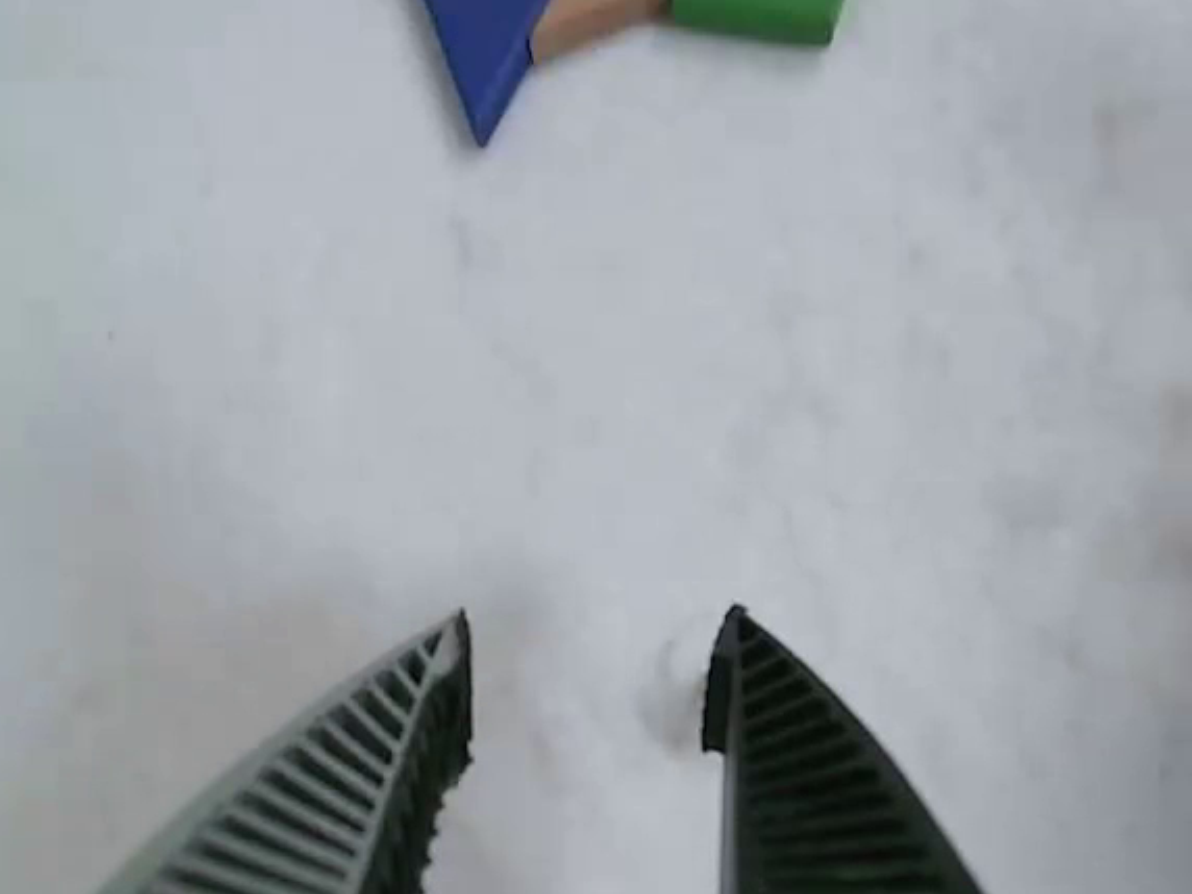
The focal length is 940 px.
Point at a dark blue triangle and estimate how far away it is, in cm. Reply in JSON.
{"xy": [486, 21], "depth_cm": 20.7}
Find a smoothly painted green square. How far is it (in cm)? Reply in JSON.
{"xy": [772, 11], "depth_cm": 19.5}
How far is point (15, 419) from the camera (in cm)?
21.1
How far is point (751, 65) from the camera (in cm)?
19.4
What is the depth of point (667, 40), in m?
0.20
